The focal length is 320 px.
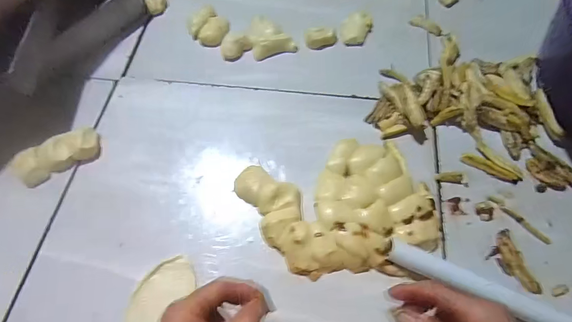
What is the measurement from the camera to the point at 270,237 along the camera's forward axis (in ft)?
1.27

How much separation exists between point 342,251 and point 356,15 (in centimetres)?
39.9

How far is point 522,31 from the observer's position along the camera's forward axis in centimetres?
54.7

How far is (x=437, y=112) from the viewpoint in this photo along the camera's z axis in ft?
1.50

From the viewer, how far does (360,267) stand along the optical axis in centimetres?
36.7

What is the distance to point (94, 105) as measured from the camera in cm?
50.1

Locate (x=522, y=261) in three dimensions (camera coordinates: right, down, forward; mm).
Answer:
(272, 115, 362)

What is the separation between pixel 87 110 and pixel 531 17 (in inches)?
29.18

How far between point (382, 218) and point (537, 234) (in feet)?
0.62

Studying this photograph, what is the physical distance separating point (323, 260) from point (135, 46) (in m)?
0.48

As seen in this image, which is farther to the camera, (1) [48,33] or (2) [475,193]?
(1) [48,33]

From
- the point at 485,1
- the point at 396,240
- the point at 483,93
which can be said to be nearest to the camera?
the point at 396,240

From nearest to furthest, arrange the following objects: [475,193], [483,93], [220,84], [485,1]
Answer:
[475,193] → [483,93] → [220,84] → [485,1]

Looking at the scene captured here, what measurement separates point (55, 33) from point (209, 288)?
17.43 inches

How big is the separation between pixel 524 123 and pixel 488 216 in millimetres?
138

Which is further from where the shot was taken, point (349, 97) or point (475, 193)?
point (349, 97)

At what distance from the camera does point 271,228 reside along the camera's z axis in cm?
38.6

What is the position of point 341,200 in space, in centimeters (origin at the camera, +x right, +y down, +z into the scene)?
(6.9, 5.0, 39.8)

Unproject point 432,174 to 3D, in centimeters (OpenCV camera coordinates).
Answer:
(19.8, 1.8, 42.7)

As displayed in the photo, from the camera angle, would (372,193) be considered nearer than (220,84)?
Yes

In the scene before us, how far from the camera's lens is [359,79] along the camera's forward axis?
50.2cm

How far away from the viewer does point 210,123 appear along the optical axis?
0.49 m

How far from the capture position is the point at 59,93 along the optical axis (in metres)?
0.48
